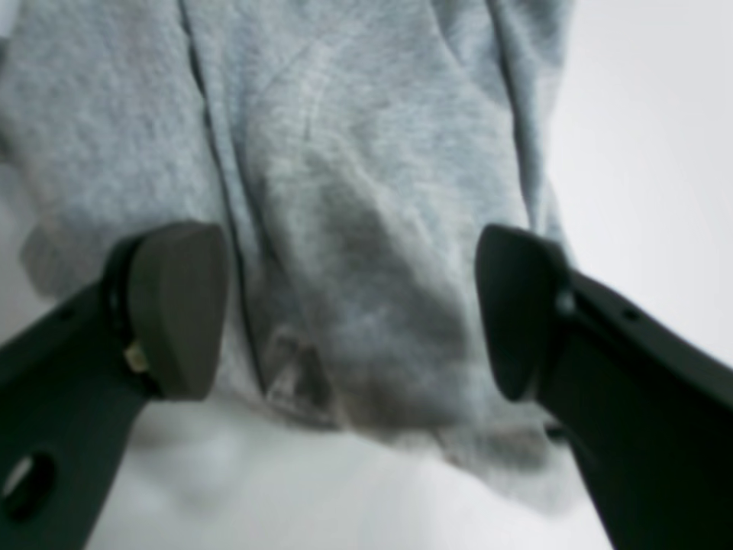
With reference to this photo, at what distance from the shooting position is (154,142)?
4.44 inches

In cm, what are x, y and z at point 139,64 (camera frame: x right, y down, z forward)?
(-6.5, -6.0, 11.6)

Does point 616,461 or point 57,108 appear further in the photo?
point 57,108

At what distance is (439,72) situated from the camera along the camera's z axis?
154 mm

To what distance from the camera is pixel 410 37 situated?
15.6 cm

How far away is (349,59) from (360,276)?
3.12 inches

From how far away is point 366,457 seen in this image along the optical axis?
0.15 m

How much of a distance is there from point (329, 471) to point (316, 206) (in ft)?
0.31

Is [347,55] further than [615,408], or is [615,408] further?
[347,55]

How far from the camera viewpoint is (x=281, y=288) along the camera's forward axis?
0.361ft

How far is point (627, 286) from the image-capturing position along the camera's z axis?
0.633ft

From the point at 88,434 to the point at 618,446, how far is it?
0.08 meters

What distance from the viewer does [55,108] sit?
0.11m

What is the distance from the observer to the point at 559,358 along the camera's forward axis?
7.7 cm

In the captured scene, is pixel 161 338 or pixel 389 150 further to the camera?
pixel 389 150

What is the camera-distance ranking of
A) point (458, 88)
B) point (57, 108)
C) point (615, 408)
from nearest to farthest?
point (615, 408), point (57, 108), point (458, 88)

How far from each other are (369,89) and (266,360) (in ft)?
0.32

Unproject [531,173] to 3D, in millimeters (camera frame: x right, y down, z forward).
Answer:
(64, -39, 165)

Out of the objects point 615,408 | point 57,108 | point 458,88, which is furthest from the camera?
point 458,88

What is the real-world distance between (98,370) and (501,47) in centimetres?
17.8

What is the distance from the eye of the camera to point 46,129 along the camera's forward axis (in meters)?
0.11

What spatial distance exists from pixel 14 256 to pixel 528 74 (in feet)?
0.66

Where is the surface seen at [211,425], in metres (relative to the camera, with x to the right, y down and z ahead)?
(-0.054, 0.052, 0.143)
